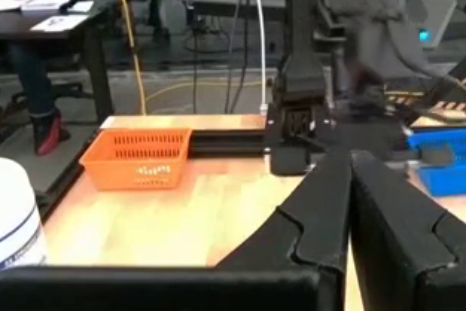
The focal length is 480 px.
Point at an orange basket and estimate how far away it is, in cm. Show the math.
Position in the image: (116, 165)
Endpoints: (81, 160), (186, 158)
Apparent size = √((186 - 81)² + (160 - 158)²) = 105 px
Actual size ≈ 15.8 cm
Depth = focal length × actual size / apparent size = 480 × 15.8 / 105 = 72.2 cm
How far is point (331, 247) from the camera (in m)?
0.062
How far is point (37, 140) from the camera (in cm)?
243.0
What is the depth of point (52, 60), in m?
2.344
